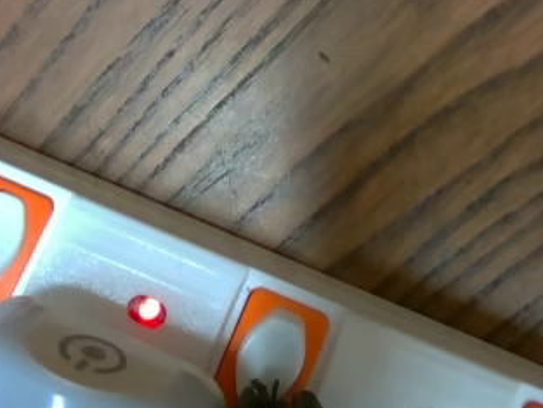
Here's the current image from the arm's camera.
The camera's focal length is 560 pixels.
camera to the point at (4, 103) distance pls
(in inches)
4.9 inches
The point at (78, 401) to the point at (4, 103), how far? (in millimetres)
79 millimetres
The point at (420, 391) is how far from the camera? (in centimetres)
10.3 centimetres
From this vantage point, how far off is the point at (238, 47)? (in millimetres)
119 millimetres
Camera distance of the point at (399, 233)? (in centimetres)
12.1 centimetres
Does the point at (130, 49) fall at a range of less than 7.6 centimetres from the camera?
no
